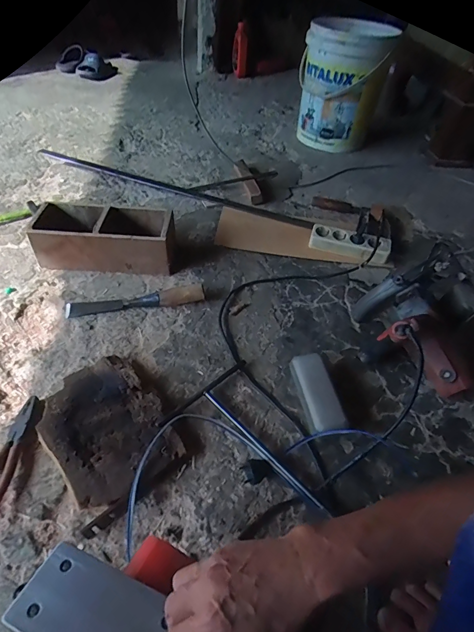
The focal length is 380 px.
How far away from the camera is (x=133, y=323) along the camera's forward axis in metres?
0.772

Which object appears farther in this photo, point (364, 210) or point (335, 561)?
point (364, 210)

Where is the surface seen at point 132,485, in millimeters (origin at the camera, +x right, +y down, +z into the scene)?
(-147, 239, 531)

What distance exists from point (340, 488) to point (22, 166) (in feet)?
4.212

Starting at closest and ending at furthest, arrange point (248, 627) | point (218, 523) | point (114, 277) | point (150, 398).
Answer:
point (248, 627) < point (218, 523) < point (150, 398) < point (114, 277)

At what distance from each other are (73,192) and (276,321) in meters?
0.751

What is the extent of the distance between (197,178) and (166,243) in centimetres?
48.1

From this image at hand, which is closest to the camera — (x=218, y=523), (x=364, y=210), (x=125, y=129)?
(x=218, y=523)

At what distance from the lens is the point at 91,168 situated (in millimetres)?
1167

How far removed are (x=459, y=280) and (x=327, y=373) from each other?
0.844 ft

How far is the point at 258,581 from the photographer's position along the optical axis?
0.969 ft

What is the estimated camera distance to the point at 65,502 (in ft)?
1.753

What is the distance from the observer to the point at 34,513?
0.520 m

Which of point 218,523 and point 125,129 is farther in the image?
point 125,129

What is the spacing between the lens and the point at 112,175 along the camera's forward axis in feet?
3.822

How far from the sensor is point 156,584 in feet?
1.201

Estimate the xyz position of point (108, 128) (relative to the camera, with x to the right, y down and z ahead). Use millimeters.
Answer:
(-479, -697, 1404)

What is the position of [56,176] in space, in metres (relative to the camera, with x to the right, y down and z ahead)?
(-0.561, -0.435, 1.174)

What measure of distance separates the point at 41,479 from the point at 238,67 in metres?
2.021

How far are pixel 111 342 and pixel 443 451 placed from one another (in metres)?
0.623

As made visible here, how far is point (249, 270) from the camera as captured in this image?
35.62 inches

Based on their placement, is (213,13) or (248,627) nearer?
(248,627)

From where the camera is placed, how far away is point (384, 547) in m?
0.302
